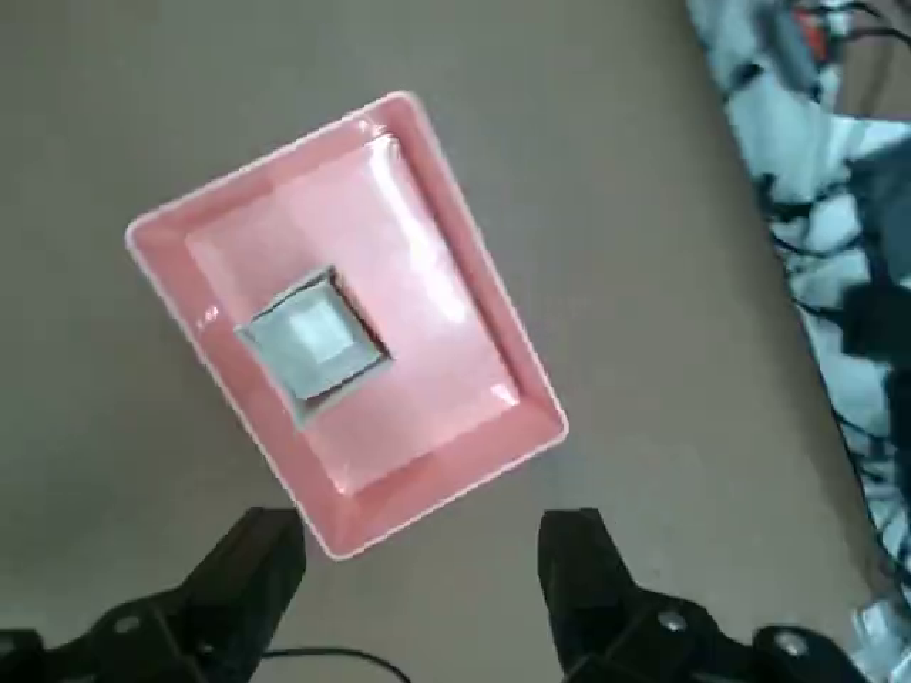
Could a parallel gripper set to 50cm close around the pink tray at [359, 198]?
Yes
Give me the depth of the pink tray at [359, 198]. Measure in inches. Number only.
20.5
